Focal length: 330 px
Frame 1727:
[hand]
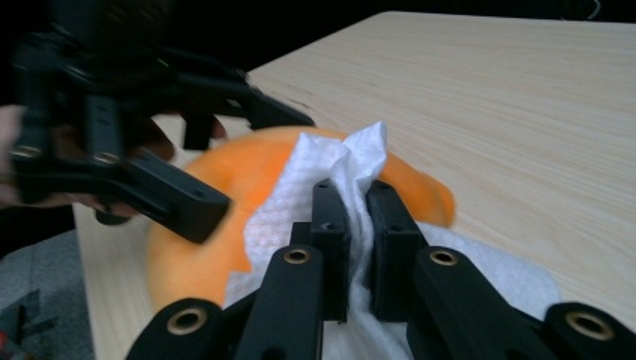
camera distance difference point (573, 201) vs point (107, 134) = 8.1 centimetres.
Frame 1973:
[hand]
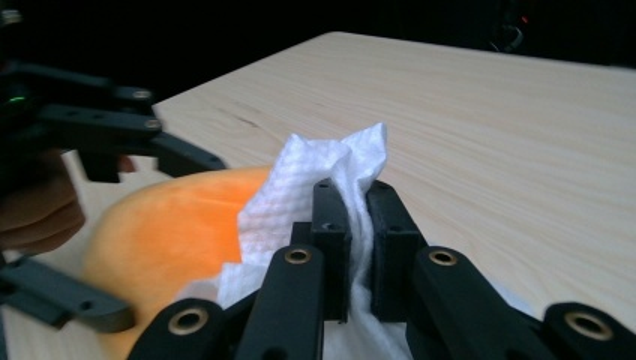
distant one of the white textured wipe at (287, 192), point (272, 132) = Point (272, 132).
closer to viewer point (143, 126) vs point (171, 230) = Point (171, 230).
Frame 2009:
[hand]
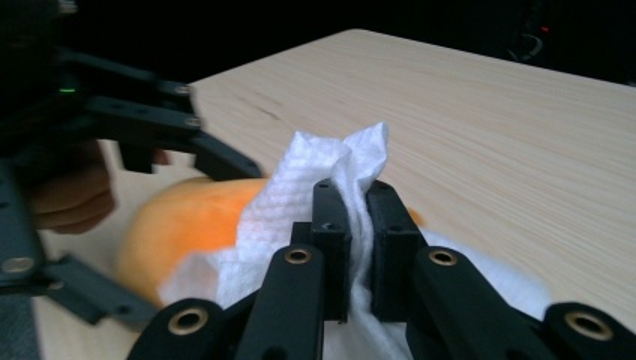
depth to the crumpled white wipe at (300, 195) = 10.4 centimetres.
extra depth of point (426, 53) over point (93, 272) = 42.2 centimetres.
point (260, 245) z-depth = 10.0 centimetres.
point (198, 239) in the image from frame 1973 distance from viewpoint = 10.2 centimetres.
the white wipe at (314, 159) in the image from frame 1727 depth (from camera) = 10.1 centimetres.
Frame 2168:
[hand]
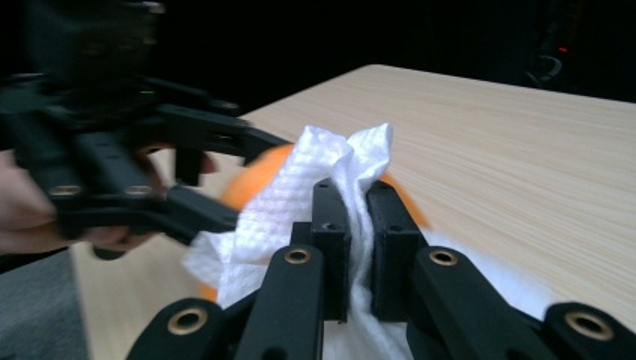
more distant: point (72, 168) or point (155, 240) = Point (155, 240).
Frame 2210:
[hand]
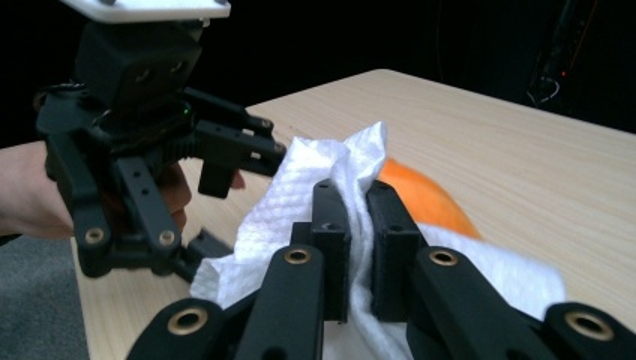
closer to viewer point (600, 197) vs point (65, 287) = Point (600, 197).
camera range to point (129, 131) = 14.4 centimetres.
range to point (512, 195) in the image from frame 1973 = 24.8 centimetres.
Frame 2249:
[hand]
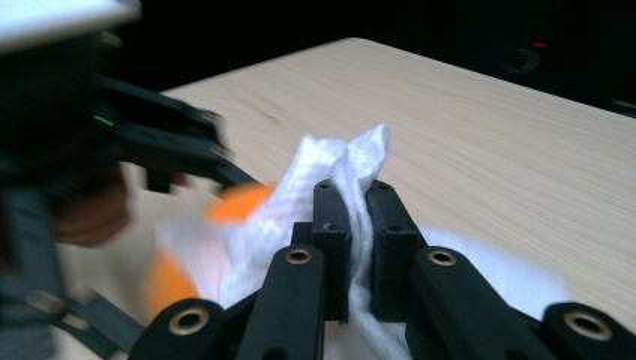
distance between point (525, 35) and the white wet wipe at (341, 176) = 201.5 centimetres.
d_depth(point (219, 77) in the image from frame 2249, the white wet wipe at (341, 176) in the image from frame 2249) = 44.8 centimetres.
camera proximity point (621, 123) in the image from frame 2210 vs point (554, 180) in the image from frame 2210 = Point (554, 180) in the image from frame 2210.
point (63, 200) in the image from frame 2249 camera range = 13.7 centimetres.
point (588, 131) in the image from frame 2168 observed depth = 36.6 centimetres.
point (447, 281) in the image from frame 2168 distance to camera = 6.0 centimetres.
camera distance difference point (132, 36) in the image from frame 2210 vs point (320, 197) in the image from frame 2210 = 4.8 centimetres.
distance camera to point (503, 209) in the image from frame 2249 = 28.7 centimetres.
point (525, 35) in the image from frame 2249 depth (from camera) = 164.6 centimetres.
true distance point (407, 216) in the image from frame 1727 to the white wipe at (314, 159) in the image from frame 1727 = 3.5 centimetres.
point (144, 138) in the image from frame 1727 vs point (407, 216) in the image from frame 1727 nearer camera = Point (407, 216) in the image from frame 1727.
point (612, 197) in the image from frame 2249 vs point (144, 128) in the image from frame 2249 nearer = Point (144, 128) in the image from frame 2249.
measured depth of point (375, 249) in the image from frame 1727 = 8.0 centimetres.
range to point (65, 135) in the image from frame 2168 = 14.1 centimetres.
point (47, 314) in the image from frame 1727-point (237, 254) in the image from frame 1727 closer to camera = Point (237, 254) in the image from frame 1727.
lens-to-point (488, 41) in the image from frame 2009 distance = 157.2 centimetres.
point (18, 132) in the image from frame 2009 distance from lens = 12.8 centimetres.
